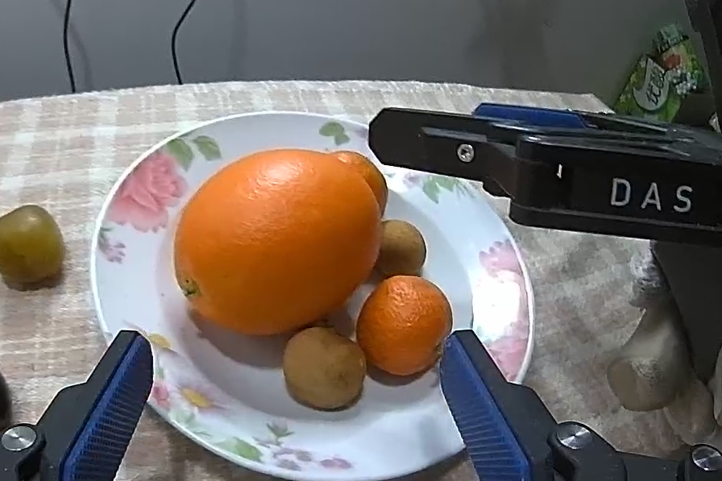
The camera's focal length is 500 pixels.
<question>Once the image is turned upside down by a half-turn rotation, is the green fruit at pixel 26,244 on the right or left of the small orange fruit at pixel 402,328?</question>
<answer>Right.</answer>
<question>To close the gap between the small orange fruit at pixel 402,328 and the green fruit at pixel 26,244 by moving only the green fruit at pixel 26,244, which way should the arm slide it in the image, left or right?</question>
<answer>Right.</answer>
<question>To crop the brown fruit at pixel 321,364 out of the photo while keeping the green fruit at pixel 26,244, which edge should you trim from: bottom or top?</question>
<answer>Bottom.</answer>
